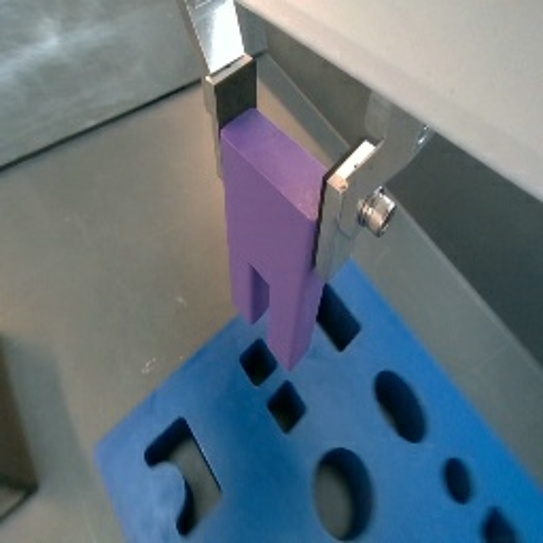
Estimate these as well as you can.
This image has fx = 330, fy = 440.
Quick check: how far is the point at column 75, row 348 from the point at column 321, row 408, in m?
0.22 m
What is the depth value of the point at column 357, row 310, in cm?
28 cm
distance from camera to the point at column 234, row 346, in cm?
26 cm
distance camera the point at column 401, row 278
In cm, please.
36 cm
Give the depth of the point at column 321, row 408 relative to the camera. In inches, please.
10 in
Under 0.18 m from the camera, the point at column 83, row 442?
nope
